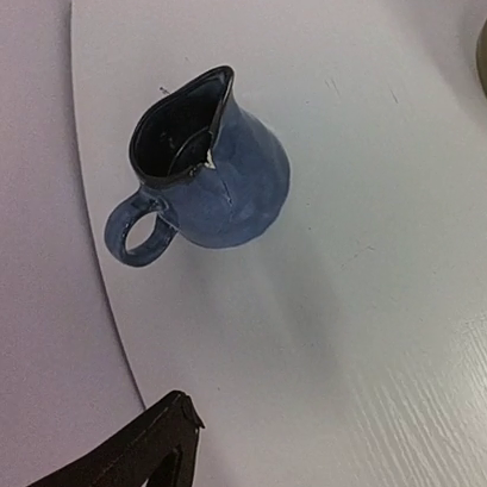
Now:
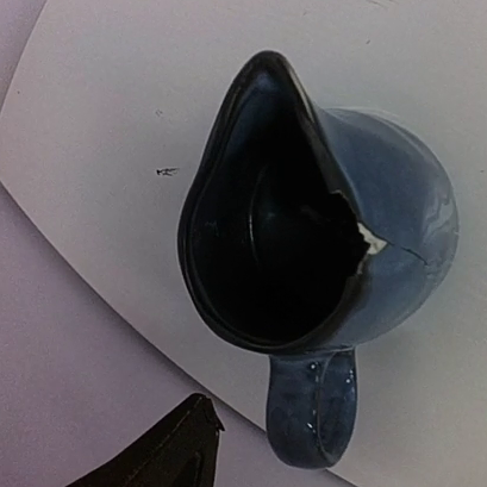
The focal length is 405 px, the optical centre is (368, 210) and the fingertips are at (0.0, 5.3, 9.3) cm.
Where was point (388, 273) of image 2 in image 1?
[207, 181]
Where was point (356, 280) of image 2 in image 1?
[191, 168]
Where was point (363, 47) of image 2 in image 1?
[302, 102]
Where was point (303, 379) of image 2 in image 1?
[144, 202]
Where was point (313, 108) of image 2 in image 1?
[228, 98]
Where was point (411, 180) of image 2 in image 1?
[251, 161]
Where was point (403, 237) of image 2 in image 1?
[225, 175]
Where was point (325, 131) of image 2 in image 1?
[226, 110]
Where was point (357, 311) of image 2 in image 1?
[183, 183]
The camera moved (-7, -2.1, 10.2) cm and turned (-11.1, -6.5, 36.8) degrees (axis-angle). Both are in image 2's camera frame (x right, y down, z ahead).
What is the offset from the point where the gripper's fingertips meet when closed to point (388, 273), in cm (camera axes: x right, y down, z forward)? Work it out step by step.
Same point in image 1: (207, 181)
Lens distortion: too large to triangulate
Depth ≈ 10.0 cm
Right of the camera = (x - centre x) · depth / focal length = (388 - 368) · 10.0 / 405 = 0.5 cm
Down from the camera = (y - centre y) · depth / focal length = (273 - 210) · 10.0 / 405 = 1.6 cm
Offset = (right, down, depth) - fingertips = (0.5, 1.6, 10.0) - (0.0, 5.3, 9.3) = (0.5, -3.7, 0.7) cm
If I closed now, would that point be between the fingertips? no
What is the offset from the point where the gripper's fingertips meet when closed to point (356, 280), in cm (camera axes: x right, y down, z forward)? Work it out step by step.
Same point in image 1: (191, 168)
Lens distortion: too large to triangulate
Depth ≈ 8.9 cm
Right of the camera = (x - centre x) · depth / focal length = (356 - 368) · 8.9 / 405 = -0.3 cm
Down from the camera = (y - centre y) · depth / focal length = (280 - 210) · 8.9 / 405 = 1.5 cm
Offset = (right, down, depth) - fingertips = (-0.3, 1.5, 8.9) - (0.0, 5.3, 9.3) = (-0.3, -3.8, -0.4) cm
If I closed now, would that point be between the fingertips? no
